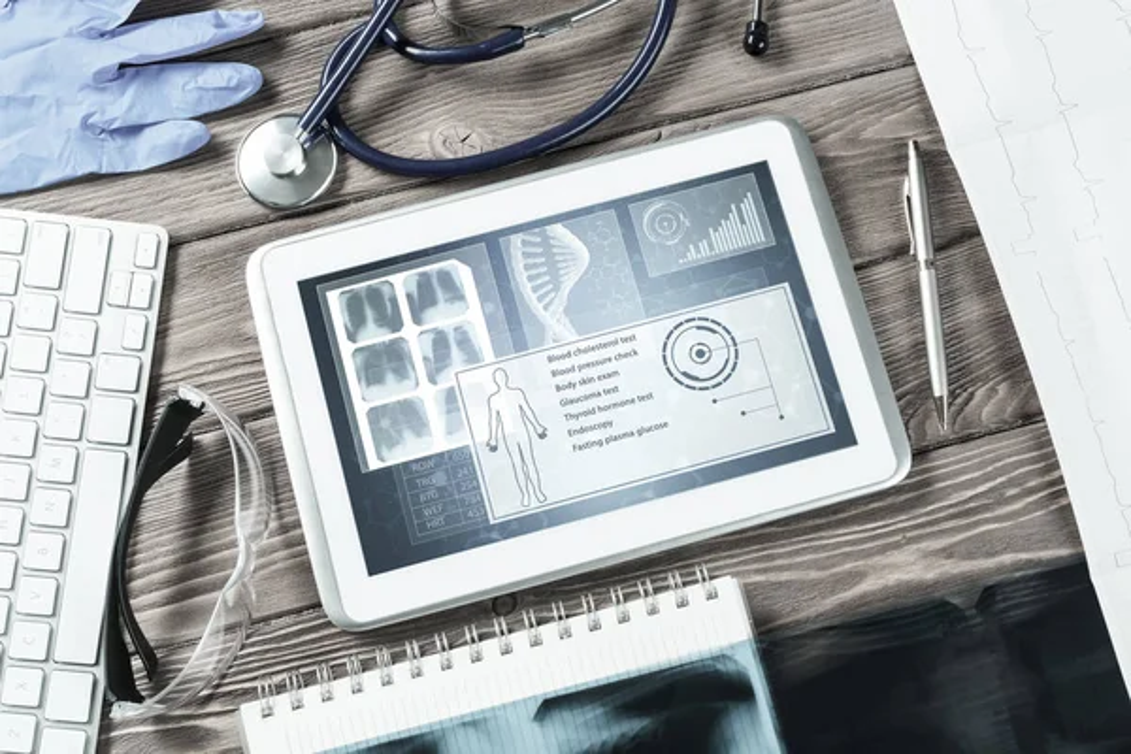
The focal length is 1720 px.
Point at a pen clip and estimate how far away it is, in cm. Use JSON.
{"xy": [909, 212], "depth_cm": 77.9}
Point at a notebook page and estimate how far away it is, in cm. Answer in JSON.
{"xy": [553, 688], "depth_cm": 73.6}
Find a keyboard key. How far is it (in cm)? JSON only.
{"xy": [89, 557], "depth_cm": 73.7}
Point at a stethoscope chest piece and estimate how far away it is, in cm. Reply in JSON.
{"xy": [285, 164], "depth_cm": 77.1}
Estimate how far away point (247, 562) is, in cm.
74.9
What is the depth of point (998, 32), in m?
0.779
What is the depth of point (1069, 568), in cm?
75.8
